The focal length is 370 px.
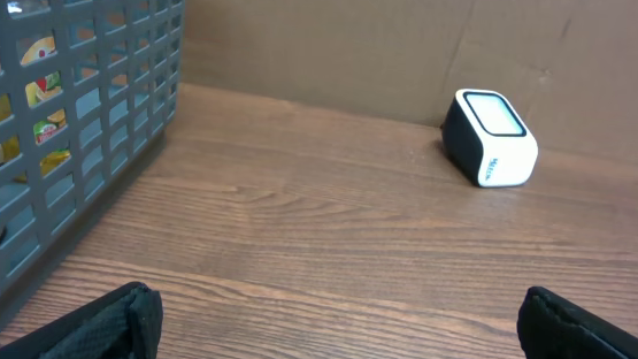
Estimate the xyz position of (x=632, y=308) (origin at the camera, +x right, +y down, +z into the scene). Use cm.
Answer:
(29.2, 12.0, 33.5)

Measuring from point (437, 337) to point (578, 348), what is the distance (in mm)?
229

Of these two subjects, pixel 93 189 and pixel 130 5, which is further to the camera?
pixel 93 189

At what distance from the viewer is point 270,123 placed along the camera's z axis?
53.5cm

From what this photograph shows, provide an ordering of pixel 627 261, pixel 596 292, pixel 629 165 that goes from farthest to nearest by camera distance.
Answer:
pixel 629 165, pixel 627 261, pixel 596 292

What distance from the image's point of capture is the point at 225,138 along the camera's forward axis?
48.0 cm

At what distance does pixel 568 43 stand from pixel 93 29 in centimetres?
60.0

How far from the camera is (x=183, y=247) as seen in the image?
0.318 metres

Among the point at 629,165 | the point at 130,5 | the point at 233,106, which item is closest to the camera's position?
the point at 130,5

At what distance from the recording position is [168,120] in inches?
16.10

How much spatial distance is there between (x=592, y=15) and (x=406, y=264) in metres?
0.470

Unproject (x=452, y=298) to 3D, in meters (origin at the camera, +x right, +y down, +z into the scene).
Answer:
(0.114, 0.101, 0.315)

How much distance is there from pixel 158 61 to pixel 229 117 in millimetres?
180

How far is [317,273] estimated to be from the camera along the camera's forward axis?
0.317 metres

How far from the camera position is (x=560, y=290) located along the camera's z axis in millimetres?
340

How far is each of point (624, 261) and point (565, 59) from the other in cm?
31.4

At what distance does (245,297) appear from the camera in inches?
11.29

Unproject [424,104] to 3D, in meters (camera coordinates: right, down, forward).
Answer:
(0.174, -0.123, 0.603)

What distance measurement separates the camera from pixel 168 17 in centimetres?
34.2

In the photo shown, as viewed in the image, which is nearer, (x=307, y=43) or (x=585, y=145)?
(x=307, y=43)

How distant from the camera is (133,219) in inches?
13.25

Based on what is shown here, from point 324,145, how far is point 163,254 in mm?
262

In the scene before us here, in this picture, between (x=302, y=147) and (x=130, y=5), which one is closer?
(x=130, y=5)
